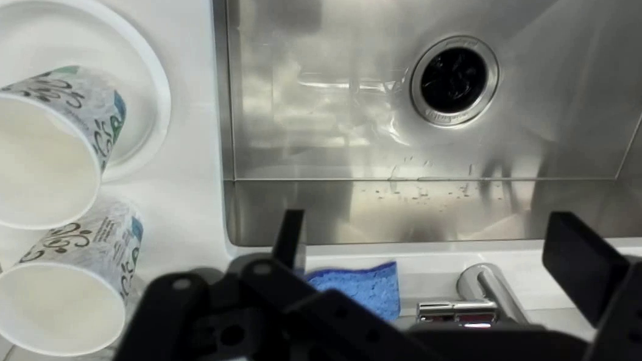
**Hey, which is nearer the camera, pixel [263, 117] or the blue sponge at [366, 288]?**
the blue sponge at [366, 288]

**Can you tell how far pixel [183, 11] is from the camera? Measure in cm. A rough figure will do. Say it as you would aloud.**
thirty-four centimetres

**How long would a straight line from pixel [201, 293] to the blue sponge at [366, 288] be? Measure in cm. A rough figure will do. Say it as you would aloud.**
thirty-eight centimetres

**how far away is pixel [147, 236] from pixel [183, 11]
Measure in cm. A rough figure will do. Say it as you would aloud.**
twenty-one centimetres

**Tell me by how much pixel [494, 314] is farther from the camera than pixel [201, 293]. Measure in cm. A rough figure will do. Say it as you would aloud.**
thirty-two centimetres

